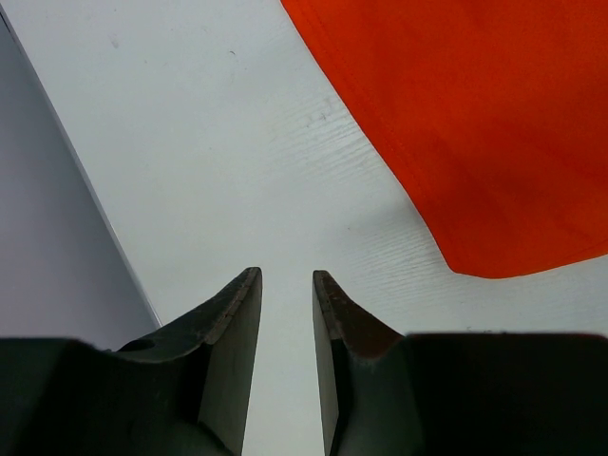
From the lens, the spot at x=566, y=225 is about 21.3 centimeters away.
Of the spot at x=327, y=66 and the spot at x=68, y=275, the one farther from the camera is the spot at x=68, y=275.
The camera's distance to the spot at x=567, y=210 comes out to 21.1 centimeters.
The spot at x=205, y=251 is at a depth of 32.9 centimeters.
